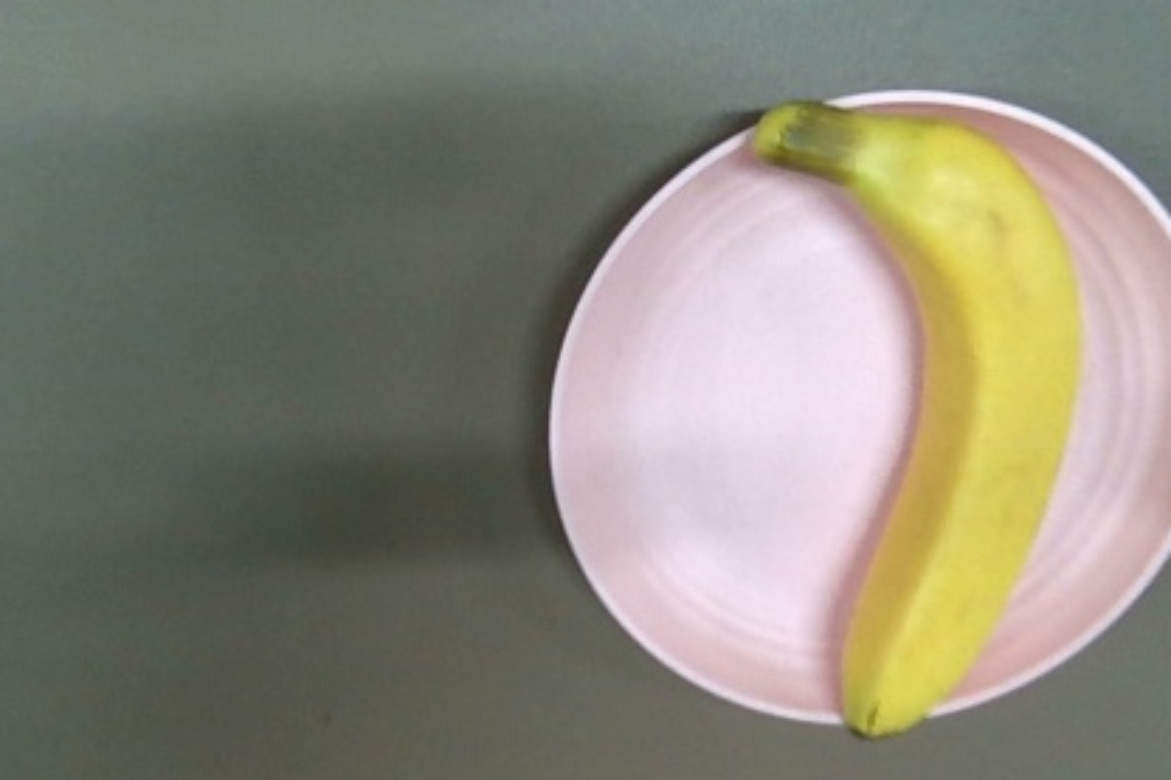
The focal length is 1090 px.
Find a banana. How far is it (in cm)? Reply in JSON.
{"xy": [958, 209], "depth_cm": 28.3}
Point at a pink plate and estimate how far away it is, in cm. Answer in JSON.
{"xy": [738, 350], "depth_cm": 33.5}
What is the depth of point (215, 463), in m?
0.37
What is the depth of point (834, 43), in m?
0.31
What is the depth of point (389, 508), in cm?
37.1
